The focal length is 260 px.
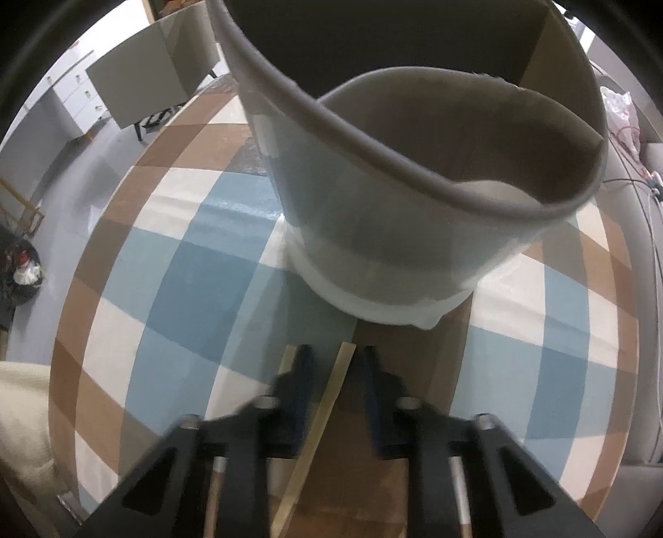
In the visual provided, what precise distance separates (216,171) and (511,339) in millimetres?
238

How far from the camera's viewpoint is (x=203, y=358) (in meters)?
0.125

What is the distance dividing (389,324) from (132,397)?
0.169m

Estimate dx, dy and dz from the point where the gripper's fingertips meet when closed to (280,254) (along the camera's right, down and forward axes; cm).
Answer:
(-3.5, -5.6, 1.5)

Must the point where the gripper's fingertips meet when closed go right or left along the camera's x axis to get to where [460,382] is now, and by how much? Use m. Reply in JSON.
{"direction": "right", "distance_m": 0.066}

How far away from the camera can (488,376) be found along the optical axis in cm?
12.3

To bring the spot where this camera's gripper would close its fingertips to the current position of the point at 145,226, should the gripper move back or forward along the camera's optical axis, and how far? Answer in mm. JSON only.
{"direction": "forward", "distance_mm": 23}

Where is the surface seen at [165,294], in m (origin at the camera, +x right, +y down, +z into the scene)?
(-0.110, 0.004, 0.136)

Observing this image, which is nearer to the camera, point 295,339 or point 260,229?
point 295,339

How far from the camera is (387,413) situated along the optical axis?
7.8 centimetres

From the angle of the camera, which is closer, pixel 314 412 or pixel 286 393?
pixel 286 393

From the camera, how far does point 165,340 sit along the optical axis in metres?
0.127

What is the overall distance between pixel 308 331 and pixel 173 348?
8.4 centimetres

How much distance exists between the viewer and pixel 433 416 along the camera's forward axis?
0.074 meters

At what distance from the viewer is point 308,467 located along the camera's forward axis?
0.353ft

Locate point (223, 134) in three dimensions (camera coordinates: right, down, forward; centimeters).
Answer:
(-10.3, -13.8, 18.2)

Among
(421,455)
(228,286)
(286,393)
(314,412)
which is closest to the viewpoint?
(421,455)

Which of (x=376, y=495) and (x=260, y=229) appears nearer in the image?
(x=376, y=495)

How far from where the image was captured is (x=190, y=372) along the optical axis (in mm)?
122

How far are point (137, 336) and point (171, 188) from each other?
11.8 centimetres

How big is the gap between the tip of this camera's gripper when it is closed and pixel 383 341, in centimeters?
2.4

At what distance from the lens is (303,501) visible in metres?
0.101

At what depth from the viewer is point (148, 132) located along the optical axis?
70.6 cm

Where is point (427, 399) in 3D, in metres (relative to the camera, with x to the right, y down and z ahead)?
(0.047, 0.059, 0.120)

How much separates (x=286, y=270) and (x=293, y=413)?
8.4 centimetres

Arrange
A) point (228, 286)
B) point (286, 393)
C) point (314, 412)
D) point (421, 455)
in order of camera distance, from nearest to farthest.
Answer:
point (421, 455)
point (286, 393)
point (314, 412)
point (228, 286)

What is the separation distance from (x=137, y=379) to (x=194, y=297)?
7.0cm
